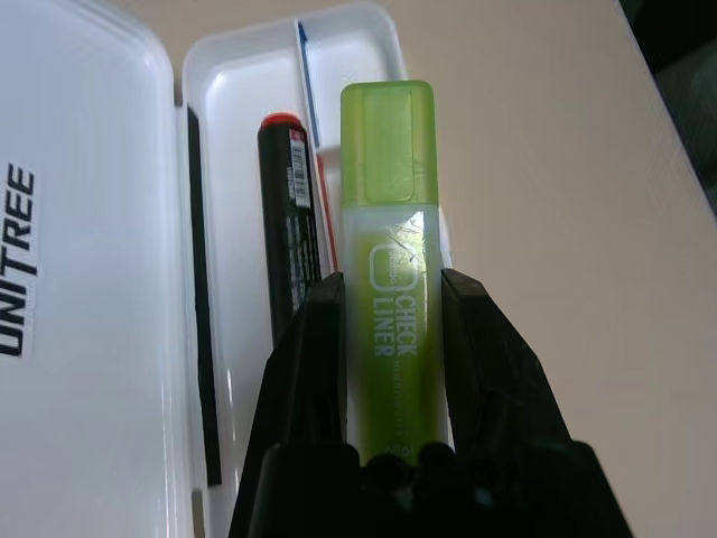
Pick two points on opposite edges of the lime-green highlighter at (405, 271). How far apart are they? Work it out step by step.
Physical span ~ 2.4 cm
Edges: (344, 273), (441, 270)
Span in pixels = sqrt((441 - 344)**2 + (273 - 270)**2) = 97 px
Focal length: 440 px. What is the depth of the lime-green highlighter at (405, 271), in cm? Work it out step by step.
Distance from the camera = focal length * physical span / span in pixels = 440 * 2.4 / 97 = 10.9 cm
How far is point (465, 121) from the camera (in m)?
0.173
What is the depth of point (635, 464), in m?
0.132
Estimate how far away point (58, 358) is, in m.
0.117
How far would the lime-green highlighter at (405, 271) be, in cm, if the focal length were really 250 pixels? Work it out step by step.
Distance from the camera = focal length * physical span / span in pixels = 250 * 2.4 / 97 = 6.2 cm
